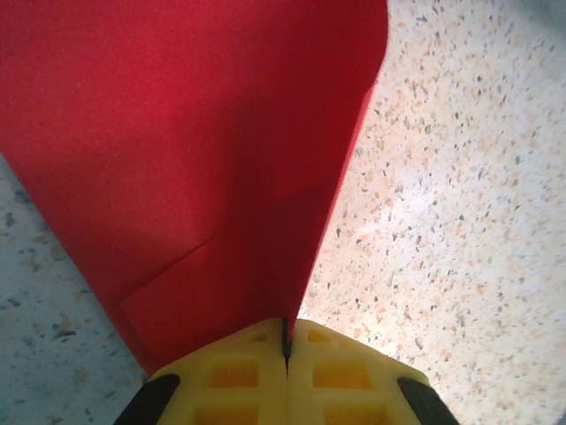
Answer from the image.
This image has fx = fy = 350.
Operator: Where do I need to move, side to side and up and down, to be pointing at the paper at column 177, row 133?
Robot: 2.7cm left / 5.2cm up
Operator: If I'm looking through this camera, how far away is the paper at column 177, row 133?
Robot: 8.3cm
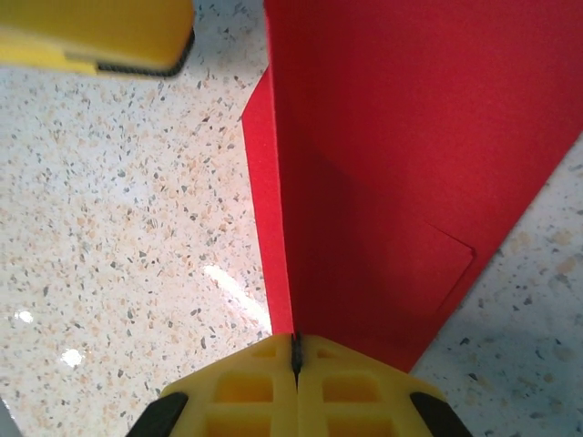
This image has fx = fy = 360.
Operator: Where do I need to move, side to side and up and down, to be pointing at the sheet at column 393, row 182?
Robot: 2.7cm right / 3.7cm up
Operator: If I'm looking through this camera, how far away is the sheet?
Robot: 10.3cm
